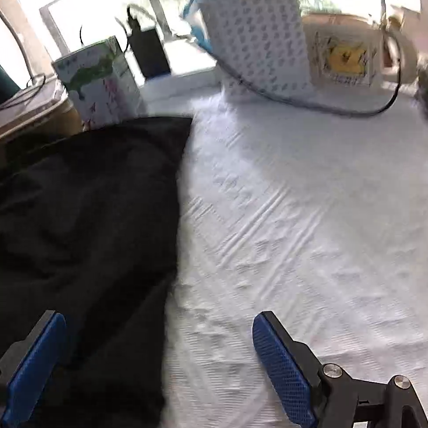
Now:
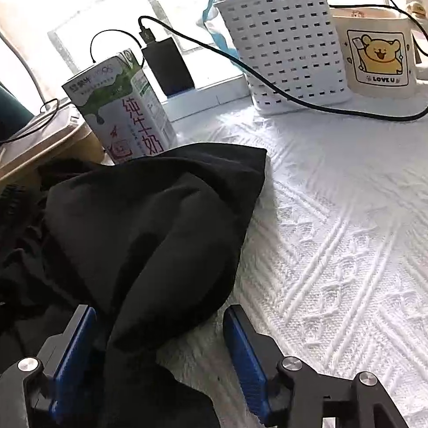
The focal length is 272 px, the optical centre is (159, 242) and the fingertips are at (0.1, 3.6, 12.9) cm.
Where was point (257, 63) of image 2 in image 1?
[227, 56]
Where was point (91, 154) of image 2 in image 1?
[71, 126]
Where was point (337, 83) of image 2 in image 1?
[301, 78]
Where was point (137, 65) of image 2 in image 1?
[119, 51]
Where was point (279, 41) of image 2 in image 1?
[249, 39]
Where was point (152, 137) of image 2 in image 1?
[126, 115]
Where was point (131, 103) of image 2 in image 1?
[110, 83]
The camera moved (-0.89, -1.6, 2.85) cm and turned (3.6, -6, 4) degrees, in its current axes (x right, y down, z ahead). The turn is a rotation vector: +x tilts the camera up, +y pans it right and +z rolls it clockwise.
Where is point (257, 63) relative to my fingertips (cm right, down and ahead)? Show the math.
Same point in image 1: (227, 56)
Lens distortion: too large to triangulate
Depth by eye ≈ 18.1 cm
Right of the camera ≈ 8.3 cm
Down from the camera ≈ -15.1 cm
From the fingertips = (right, down, depth) − fingertips = (8.3, -15.1, 18.1) − (0.1, 3.6, 12.9) = (8.2, -18.7, 5.2) cm
Is that point where the fingertips would close? no
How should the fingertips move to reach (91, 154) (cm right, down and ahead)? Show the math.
Same point in image 1: (71, 126)
Lens distortion: too large to triangulate
Depth by eye ≈ 28.9 cm
Right of the camera ≈ -7.7 cm
Down from the camera ≈ -9.9 cm
From the fingertips = (right, down, depth) − fingertips = (-7.7, -9.9, 28.9) − (0.1, 3.6, 12.9) = (-7.8, -13.5, 16.0) cm
Is that point where the fingertips would close? no
